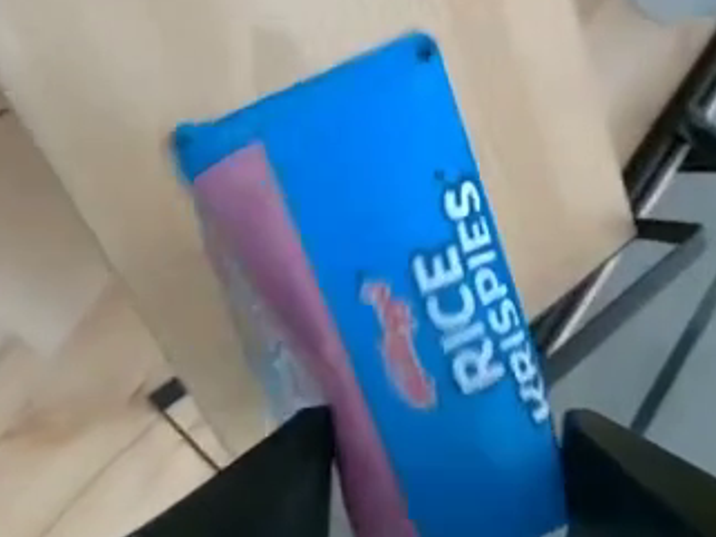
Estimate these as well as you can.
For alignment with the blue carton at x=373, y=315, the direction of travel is left.
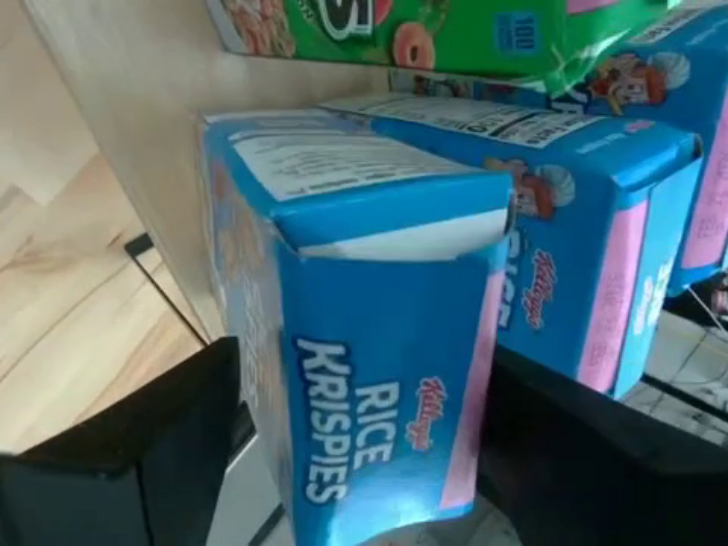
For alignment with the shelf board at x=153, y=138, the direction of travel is left.
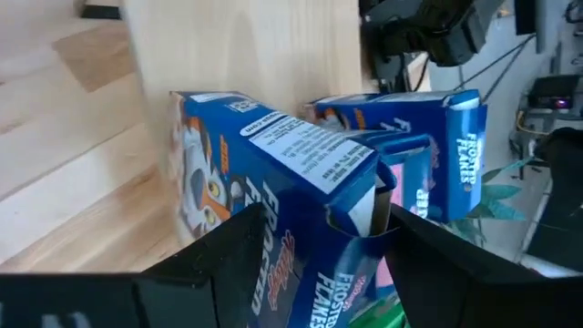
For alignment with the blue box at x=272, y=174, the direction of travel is left.
